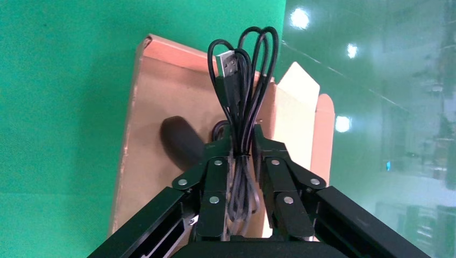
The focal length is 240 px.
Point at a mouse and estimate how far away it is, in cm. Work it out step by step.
Pixel: (182, 141)
Endpoints: (166, 152), (194, 131)
Apparent size = sqrt((194 - 166)^2 + (152 - 131)^2) = 35 px
Physical size ≈ 4.3 cm
Depth = focal length * physical size / apparent size = 240 * 4.3 / 35 = 29.5 cm
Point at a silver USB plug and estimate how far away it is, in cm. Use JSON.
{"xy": [228, 65], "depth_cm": 13.6}
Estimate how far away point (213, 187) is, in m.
0.10
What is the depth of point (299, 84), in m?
0.39
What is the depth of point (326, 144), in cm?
47.5
